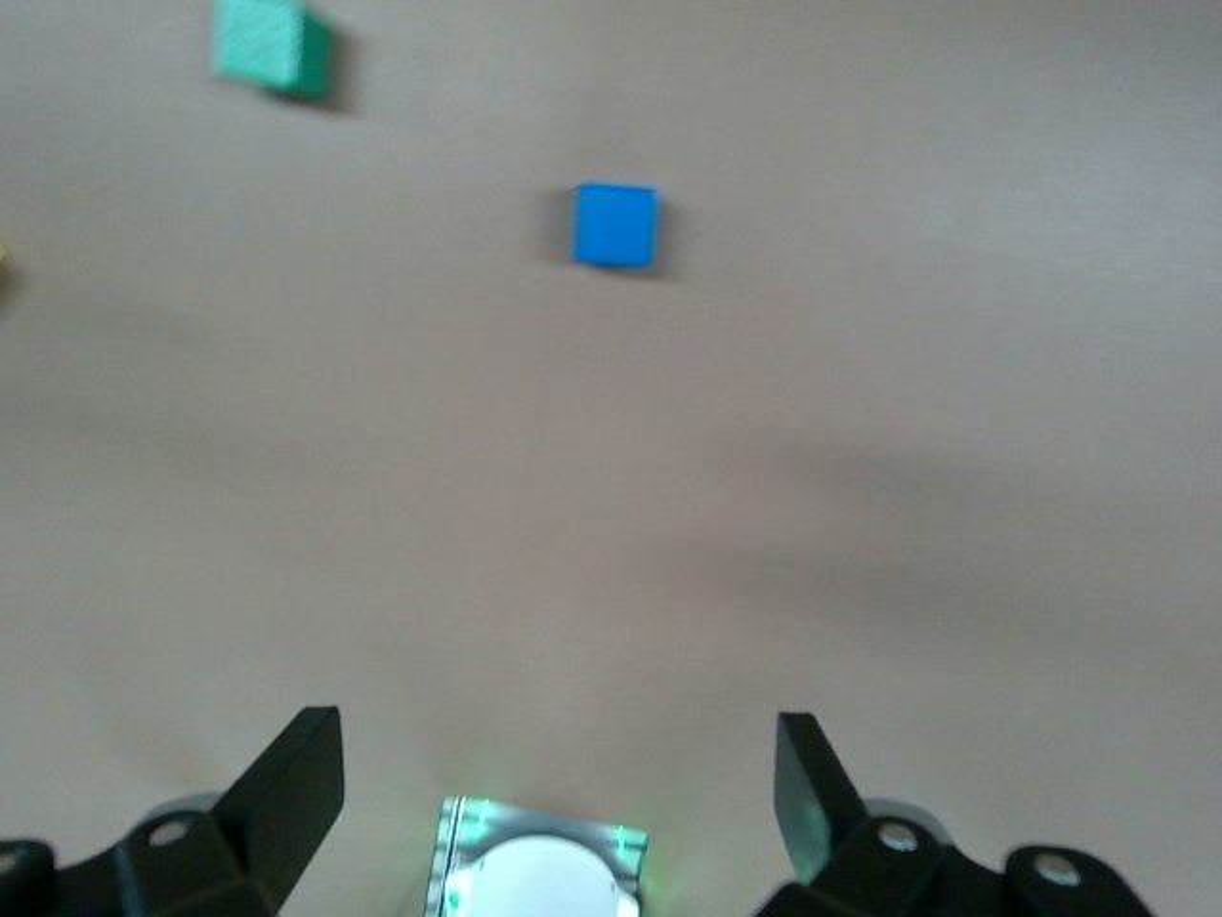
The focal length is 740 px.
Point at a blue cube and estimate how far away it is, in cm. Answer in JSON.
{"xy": [617, 214], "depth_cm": 47.1}
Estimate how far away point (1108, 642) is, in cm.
61.8
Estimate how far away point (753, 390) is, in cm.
55.8
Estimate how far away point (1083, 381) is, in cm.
55.0
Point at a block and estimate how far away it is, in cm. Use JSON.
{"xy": [270, 42], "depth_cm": 44.4}
